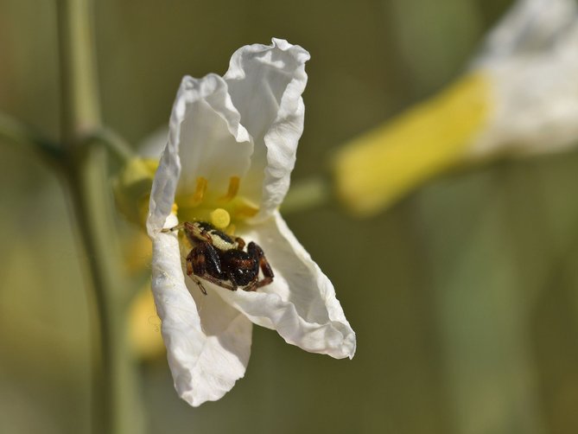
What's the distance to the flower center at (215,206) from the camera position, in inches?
The depth is 3.4 inches.

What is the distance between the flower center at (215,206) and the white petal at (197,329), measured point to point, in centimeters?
Straight line: 1.3 centimeters.

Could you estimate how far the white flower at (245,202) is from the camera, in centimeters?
It's about 8.6 centimeters away.

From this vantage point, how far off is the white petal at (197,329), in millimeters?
The depth is 75 millimeters.

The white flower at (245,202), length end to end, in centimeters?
1.8 centimeters or so.

